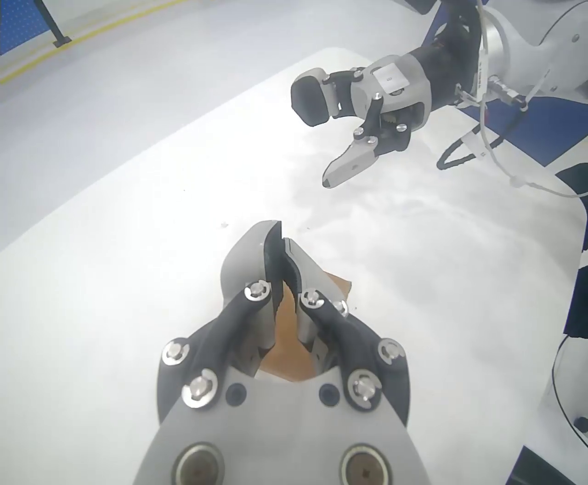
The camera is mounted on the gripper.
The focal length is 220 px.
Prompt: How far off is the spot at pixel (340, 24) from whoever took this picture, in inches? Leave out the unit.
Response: 75.0

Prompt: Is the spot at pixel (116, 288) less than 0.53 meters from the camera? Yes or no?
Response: Yes

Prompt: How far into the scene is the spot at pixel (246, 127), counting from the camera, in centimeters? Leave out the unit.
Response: 35.2

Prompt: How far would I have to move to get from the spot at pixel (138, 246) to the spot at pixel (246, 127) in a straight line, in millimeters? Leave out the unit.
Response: 241

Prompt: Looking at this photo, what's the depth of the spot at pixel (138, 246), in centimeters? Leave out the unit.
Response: 26.2

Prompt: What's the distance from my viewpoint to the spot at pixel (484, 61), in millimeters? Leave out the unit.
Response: 140

